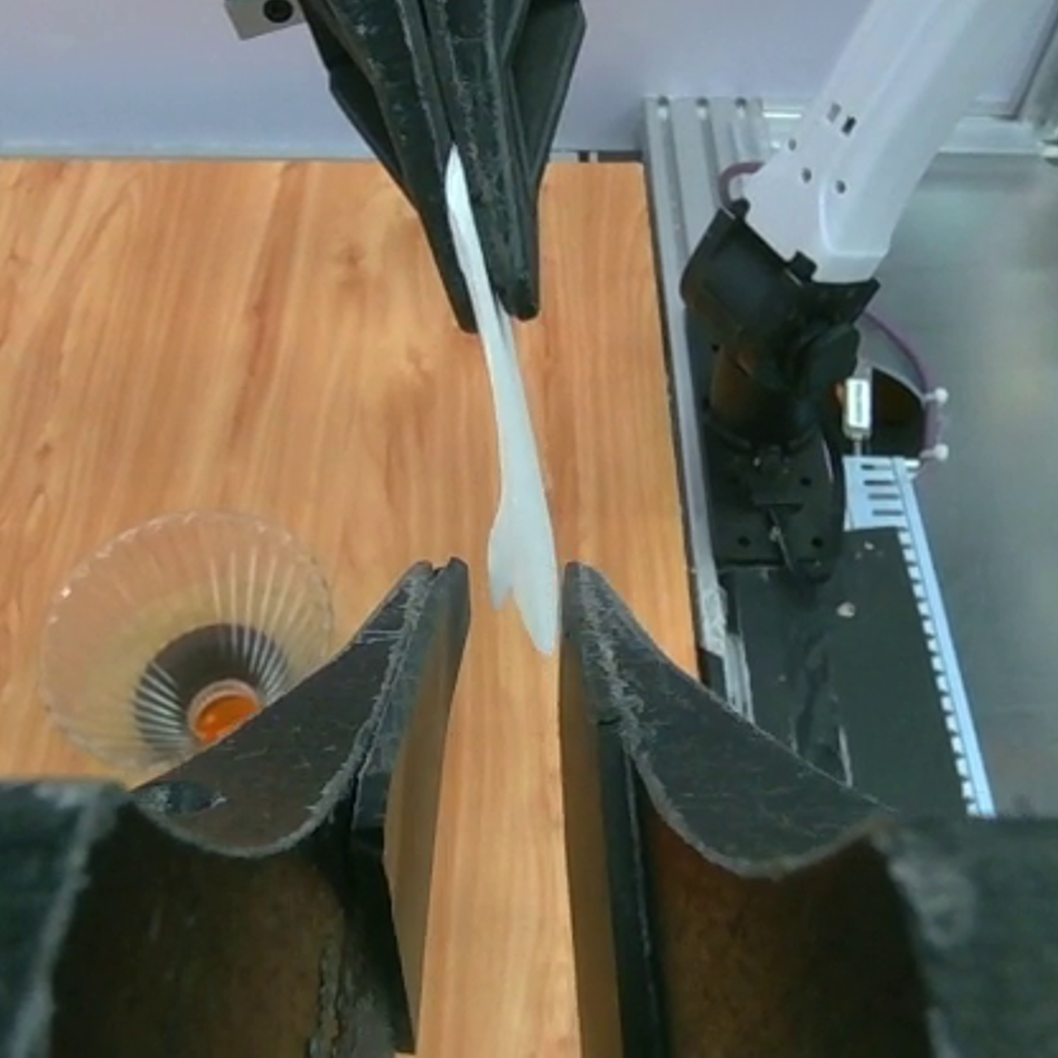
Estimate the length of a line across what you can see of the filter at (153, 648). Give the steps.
Real size ≈ 9.7 cm
Endpoints: (55, 718), (300, 545)
Apparent size = √((300 - 55)² + (718 - 545)²) = 300 px
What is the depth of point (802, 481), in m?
0.620
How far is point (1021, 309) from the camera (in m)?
0.717
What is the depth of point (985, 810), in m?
0.520
